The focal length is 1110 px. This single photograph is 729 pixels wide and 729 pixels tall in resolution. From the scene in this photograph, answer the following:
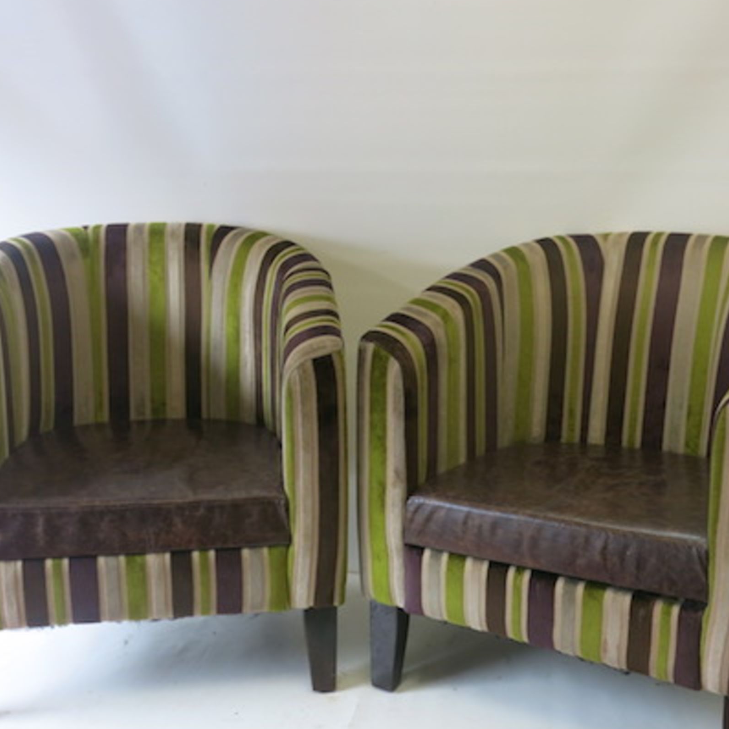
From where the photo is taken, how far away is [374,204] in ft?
7.58

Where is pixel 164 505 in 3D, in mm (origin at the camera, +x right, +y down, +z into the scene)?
(-326, 231, 1815)

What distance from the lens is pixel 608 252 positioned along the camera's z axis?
2.14 m

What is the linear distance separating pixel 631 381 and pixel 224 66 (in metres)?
1.04

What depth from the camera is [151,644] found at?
215cm

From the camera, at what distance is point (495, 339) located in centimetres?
207

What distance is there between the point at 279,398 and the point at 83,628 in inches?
24.4

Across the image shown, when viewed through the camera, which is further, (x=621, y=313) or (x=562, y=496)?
(x=621, y=313)

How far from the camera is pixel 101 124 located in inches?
93.7

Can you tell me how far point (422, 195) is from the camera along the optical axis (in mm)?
2284

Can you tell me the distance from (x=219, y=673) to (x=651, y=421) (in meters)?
0.93

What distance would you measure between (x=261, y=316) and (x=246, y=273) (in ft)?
0.35

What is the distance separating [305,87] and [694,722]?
4.61 ft

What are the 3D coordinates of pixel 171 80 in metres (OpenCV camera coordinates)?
(-0.40, -0.59, 2.32)

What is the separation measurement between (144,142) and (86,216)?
0.71ft

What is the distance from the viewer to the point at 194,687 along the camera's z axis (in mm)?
1988

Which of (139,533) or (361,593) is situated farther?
(361,593)

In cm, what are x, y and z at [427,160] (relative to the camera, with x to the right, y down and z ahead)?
(13, -41, 226)

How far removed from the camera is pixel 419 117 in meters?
2.24

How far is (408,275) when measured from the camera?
2338 millimetres
